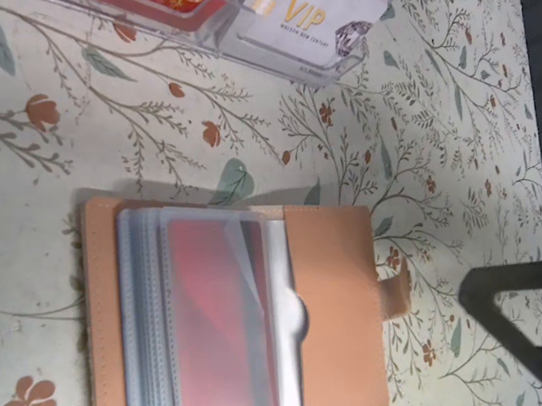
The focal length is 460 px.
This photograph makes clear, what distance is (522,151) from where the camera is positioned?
23.00 inches

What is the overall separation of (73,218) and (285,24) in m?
0.138

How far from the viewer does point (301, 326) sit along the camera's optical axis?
224 mm

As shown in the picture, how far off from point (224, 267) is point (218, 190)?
0.140ft

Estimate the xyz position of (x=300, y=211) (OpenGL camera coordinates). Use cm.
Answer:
(1.4, -0.5, -23.6)

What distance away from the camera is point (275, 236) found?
226 millimetres

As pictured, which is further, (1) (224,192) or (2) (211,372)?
(1) (224,192)

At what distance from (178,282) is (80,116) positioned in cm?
6.9

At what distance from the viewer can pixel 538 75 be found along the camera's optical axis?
714mm

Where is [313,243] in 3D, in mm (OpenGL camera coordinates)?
(21, -20, -236)

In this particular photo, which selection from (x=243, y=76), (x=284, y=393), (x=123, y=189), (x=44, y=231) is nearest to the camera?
(x=44, y=231)

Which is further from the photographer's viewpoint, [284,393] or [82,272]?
[284,393]

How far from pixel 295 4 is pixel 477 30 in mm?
374

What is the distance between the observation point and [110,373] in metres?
0.160

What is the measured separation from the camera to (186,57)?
0.219 metres

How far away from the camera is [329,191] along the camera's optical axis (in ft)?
0.929

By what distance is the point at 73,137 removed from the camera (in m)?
0.172

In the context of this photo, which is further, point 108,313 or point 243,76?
point 243,76

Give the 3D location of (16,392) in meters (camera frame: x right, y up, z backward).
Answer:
(-0.083, -0.058, -0.143)

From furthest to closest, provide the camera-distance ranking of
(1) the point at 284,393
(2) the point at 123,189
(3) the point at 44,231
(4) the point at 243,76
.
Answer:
(4) the point at 243,76
(1) the point at 284,393
(2) the point at 123,189
(3) the point at 44,231

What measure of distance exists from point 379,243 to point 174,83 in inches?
6.85

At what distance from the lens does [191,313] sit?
0.174 m

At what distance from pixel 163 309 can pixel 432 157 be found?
0.295 meters
